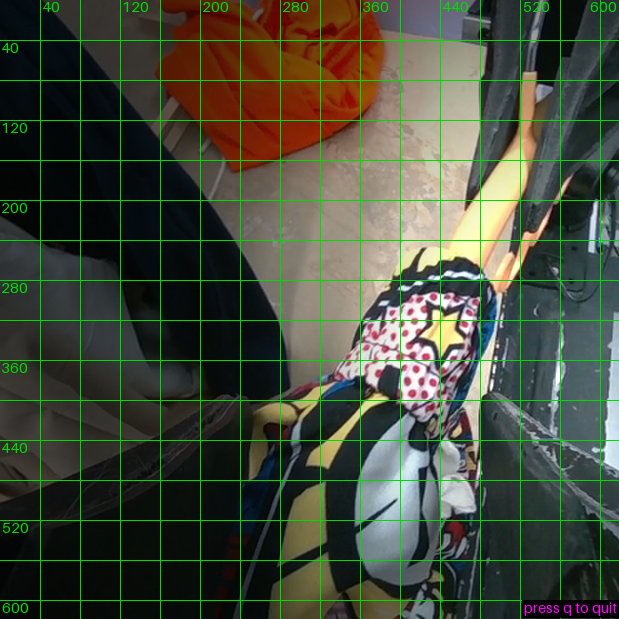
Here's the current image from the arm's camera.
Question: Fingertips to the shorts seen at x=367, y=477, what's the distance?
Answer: Around 33 mm

